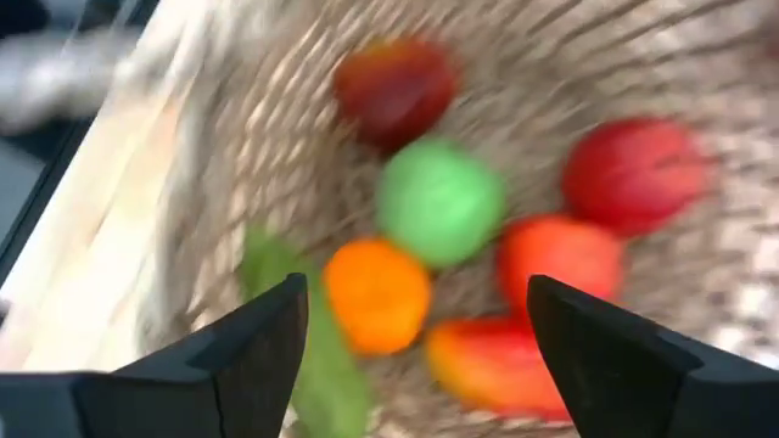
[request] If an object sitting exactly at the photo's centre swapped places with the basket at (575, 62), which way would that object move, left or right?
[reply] right
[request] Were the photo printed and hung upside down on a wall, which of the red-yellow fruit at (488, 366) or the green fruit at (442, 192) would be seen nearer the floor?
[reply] the green fruit
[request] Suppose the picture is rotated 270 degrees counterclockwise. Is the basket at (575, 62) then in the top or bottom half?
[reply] bottom
